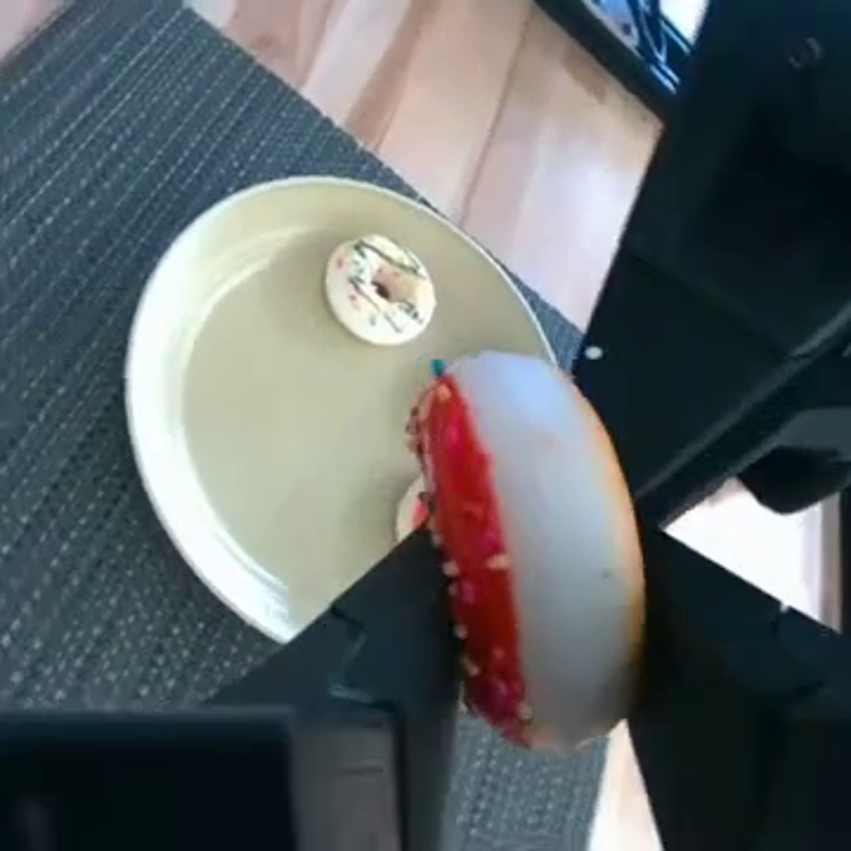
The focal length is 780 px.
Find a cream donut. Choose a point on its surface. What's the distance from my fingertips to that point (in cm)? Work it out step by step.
Where the fingertips would meet: at (547, 558), depth ≈ 10.9 cm
Cream donut: at (533, 516), depth ≈ 8.3 cm
Ahead = object depth − fingertip depth = 8.3 − 10.9 = -2.6 cm
Right of the fingertips ≈ -0.4 cm
Down from the fingertips ≈ -0.9 cm
Straight-line distance = √(ahead² + right² + down²) = √((-2.6)² + (-0.4)² + (-0.9)²) = 2.8 cm
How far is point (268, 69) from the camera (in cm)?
34.1
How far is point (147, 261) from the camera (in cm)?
28.5
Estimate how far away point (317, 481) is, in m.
0.299
